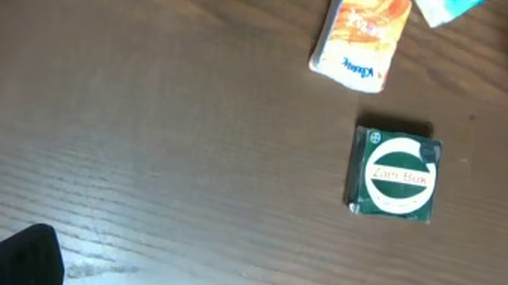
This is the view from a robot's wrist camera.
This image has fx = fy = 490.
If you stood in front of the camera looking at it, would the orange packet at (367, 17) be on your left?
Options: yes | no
yes

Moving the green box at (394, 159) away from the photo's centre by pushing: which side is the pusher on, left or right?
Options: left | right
left

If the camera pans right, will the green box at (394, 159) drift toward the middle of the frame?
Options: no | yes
yes

